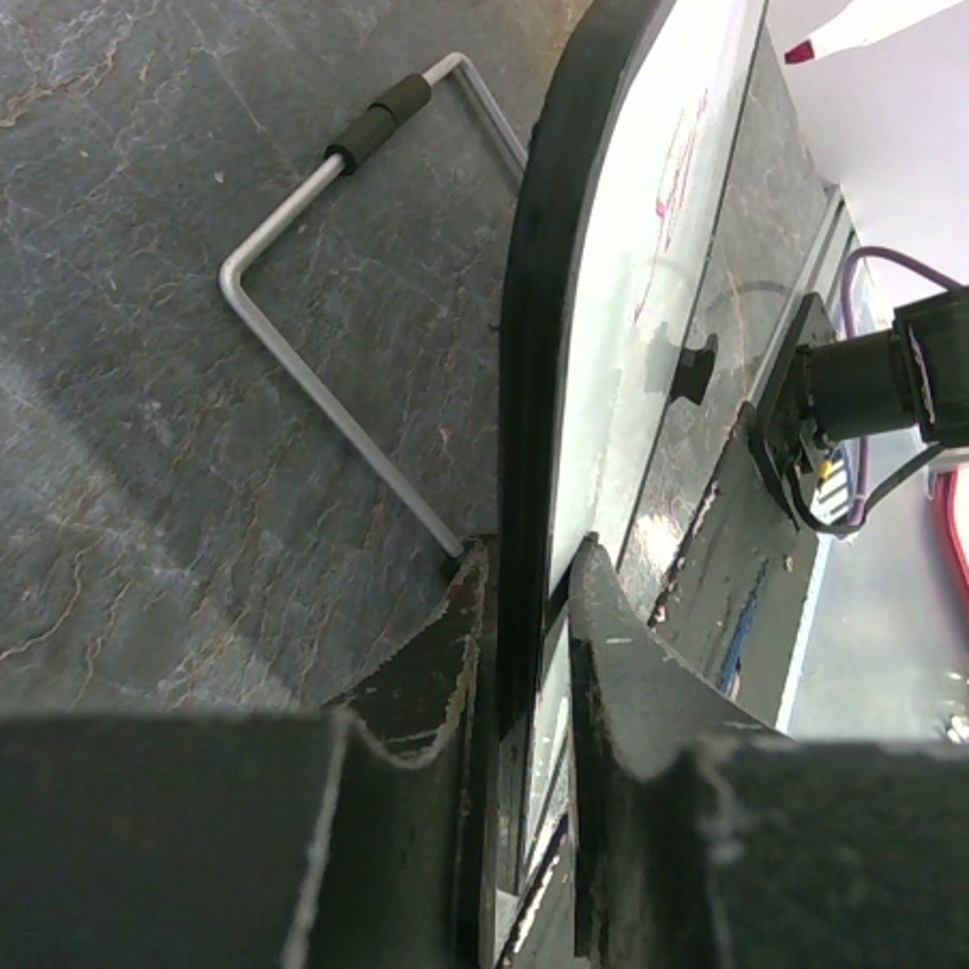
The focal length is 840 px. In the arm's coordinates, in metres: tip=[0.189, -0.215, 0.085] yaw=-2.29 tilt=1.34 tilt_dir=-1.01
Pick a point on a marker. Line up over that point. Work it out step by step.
Marker: pixel (856, 26)
Spot straight below the gripper: (259, 613)
Gap right in the image ~ 0.014 m
Gap up in the image ~ 0.092 m
Image right, in the arm's axes = (cos(yaw), sin(yaw)) = (cos(-2.29), sin(-2.29)) = (-0.659, -0.752)
Image up, in the arm's axes = (-sin(yaw), cos(yaw)) = (0.752, -0.659)
Move = gap right * image right + gap up * image up = 0.014 * (-0.659, -0.752) + 0.092 * (0.752, -0.659) = (0.060, -0.071) m
New position = tip + move = (0.189, -0.215) + (0.060, -0.071) = (0.249, -0.286) m
Distance to move = sqrt(0.060**2 + (-0.071)**2) = 0.093 m
Lined up already (within 0.02 m)? 0.093 >= 0.02, so no
